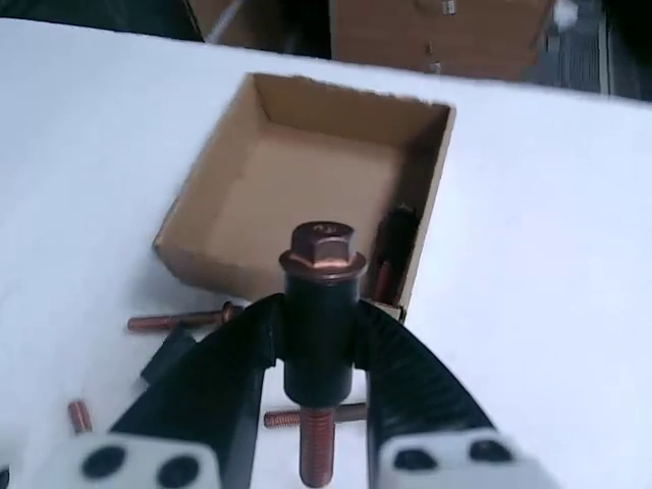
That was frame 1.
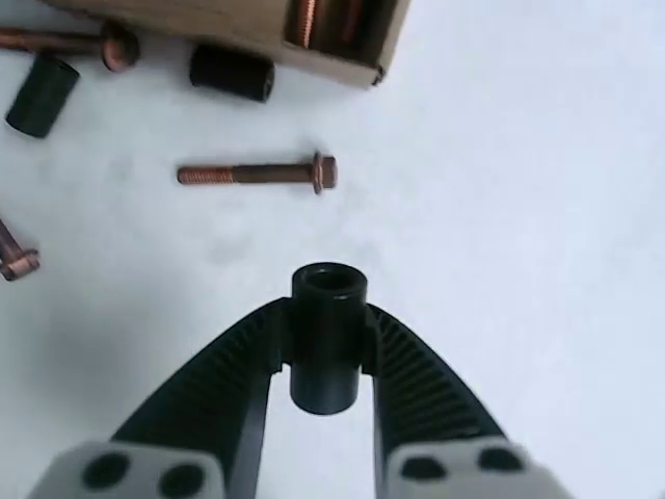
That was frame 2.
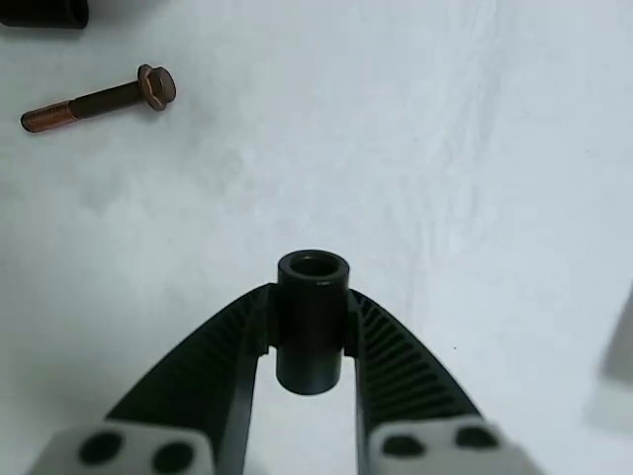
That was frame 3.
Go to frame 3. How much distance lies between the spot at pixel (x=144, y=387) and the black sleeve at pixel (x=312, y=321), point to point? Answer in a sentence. In the real scene, the spot at pixel (x=144, y=387) and the black sleeve at pixel (x=312, y=321) are separated by 1.9 in, point to point.
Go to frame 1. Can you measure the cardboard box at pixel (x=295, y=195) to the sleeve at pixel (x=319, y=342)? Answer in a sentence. The distance from the cardboard box at pixel (x=295, y=195) to the sleeve at pixel (x=319, y=342) is 9.0 in.
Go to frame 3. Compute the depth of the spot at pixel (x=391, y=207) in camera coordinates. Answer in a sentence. From where the picture was taken, the spot at pixel (x=391, y=207) is about 9.0 in away.
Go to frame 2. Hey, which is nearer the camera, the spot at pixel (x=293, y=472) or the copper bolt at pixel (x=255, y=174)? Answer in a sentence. Weighing the spot at pixel (x=293, y=472) against the copper bolt at pixel (x=255, y=174) for camera distance, the nearer is the copper bolt at pixel (x=255, y=174).
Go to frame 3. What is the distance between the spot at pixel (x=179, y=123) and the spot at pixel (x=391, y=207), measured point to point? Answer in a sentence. A string stretched from the spot at pixel (x=179, y=123) to the spot at pixel (x=391, y=207) would measure 4.4 in.
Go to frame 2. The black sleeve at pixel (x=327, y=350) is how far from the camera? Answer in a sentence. The estimated depth of the black sleeve at pixel (x=327, y=350) from the camera is 4.9 in.
